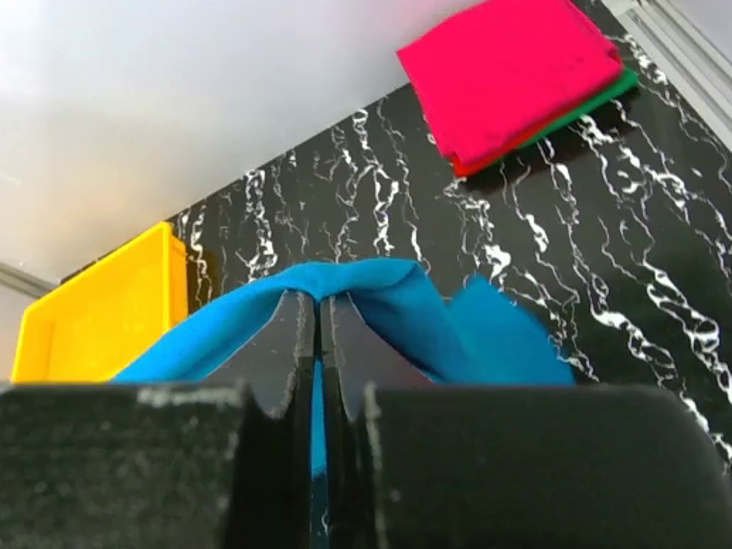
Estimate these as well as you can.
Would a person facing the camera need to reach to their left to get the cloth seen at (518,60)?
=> yes
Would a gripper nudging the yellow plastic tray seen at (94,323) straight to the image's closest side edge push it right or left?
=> left
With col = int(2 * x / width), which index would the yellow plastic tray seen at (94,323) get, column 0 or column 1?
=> column 0
